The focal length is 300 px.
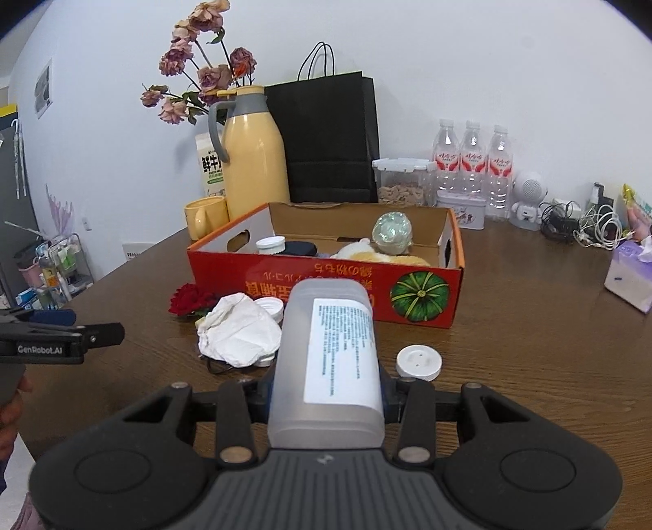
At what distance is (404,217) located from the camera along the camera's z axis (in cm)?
44.1

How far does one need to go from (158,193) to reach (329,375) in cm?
120.1

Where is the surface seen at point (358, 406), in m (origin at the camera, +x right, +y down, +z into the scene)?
(0.009, 0.034, 0.086)

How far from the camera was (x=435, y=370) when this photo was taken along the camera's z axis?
242 millimetres

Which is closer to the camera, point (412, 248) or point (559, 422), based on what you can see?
point (559, 422)

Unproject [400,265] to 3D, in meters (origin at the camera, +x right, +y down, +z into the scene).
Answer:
(0.069, -0.027, 0.280)

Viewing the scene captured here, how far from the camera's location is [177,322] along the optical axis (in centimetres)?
34.9

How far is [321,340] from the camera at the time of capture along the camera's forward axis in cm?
10.6

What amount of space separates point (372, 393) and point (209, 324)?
0.253m

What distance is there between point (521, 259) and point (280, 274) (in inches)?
15.73

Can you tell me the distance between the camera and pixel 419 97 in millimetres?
580

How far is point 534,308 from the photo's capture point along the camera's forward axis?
31.8 centimetres

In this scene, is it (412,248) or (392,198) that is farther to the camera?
(392,198)

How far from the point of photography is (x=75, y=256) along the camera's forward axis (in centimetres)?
140.5

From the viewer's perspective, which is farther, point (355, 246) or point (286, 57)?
point (286, 57)

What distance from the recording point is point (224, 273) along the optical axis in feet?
1.171

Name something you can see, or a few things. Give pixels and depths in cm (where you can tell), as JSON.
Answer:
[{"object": "translucent plastic container", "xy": [328, 359], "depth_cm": 9.9}, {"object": "tissue pack", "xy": [630, 277]}, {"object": "red cardboard box", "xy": [340, 269], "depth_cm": 30.2}]

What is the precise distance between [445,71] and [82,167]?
1.696m
